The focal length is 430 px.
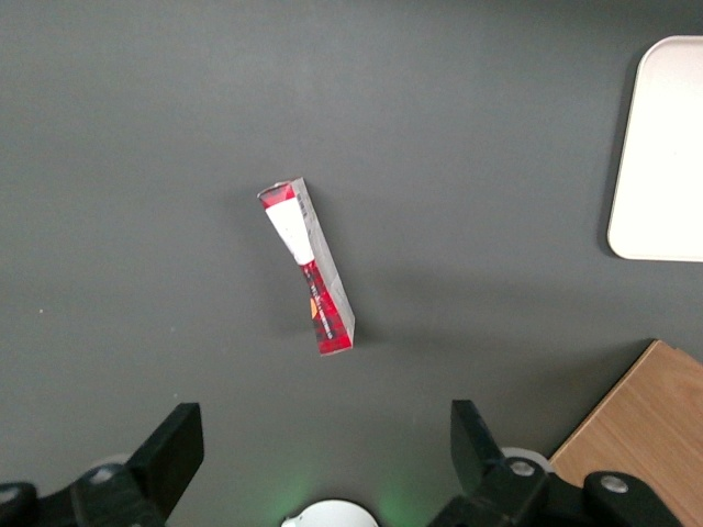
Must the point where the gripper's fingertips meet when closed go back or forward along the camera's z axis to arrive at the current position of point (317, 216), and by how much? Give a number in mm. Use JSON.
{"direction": "forward", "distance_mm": 417}

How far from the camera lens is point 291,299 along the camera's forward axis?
615 mm

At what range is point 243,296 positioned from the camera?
24.35 inches

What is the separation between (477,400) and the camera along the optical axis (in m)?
0.638

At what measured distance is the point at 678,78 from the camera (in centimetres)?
50.7

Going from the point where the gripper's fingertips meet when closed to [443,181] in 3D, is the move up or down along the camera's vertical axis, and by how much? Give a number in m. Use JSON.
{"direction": "up", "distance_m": 0.167}

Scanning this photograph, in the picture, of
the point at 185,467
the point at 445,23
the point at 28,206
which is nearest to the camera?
the point at 185,467

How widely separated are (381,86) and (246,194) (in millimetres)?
226

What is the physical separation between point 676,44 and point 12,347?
1003mm

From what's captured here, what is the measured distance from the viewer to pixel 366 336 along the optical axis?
2.042ft

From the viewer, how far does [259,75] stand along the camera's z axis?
1.761 feet

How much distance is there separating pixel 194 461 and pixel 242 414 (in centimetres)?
56.9

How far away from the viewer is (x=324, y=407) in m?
0.658

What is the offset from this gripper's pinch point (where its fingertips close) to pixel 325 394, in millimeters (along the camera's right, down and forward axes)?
(-32, 140, 488)

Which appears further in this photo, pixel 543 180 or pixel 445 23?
pixel 543 180

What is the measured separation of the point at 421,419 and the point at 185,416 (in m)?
0.572

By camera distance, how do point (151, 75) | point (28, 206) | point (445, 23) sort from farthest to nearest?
point (28, 206), point (151, 75), point (445, 23)

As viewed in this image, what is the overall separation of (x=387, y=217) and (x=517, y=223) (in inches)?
6.84

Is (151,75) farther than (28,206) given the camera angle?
No

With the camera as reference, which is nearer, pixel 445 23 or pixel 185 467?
pixel 185 467

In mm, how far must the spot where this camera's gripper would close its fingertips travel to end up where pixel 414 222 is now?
437

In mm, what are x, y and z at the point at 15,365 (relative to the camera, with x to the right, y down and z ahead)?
(-537, 152, 672)

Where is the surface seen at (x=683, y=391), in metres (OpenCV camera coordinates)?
(0.399, 0.148, 0.514)

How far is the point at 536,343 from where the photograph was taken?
60.8 centimetres

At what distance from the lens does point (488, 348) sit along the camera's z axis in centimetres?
61.5

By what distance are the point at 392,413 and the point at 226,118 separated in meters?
0.486

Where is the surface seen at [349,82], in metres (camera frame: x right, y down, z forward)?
(-0.006, -0.234, 0.533)
